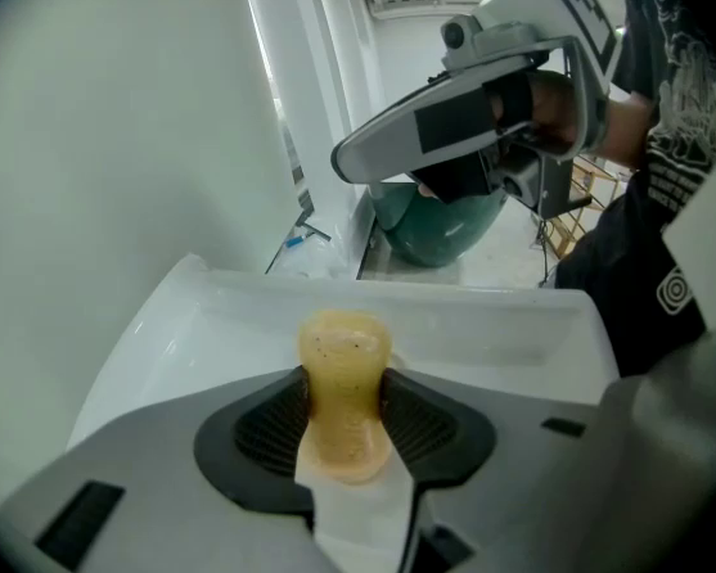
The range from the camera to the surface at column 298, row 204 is 38.7 inches.
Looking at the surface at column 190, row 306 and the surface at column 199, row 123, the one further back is the surface at column 199, row 123.
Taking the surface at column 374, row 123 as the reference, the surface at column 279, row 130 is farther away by 24.7 inches.
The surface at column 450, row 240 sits 41.8 inches from the camera.
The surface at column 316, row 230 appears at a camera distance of 33.1 inches.
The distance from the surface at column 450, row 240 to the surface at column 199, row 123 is 48.5 inches.
